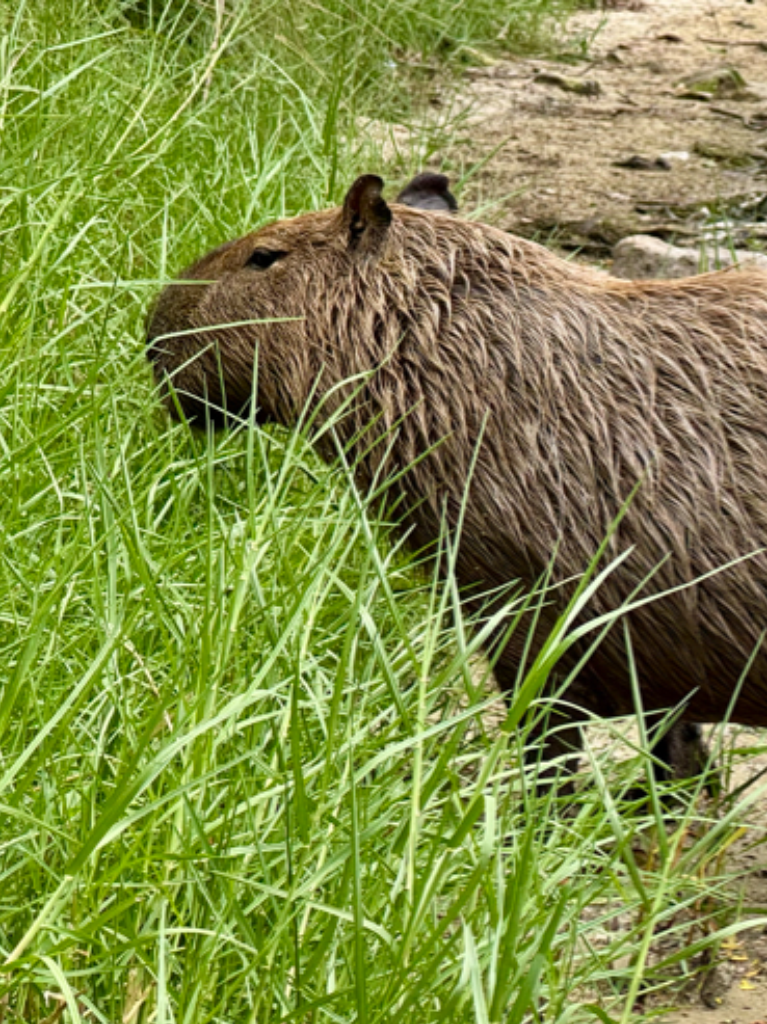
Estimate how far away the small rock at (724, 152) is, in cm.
955.5
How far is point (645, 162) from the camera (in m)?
9.070
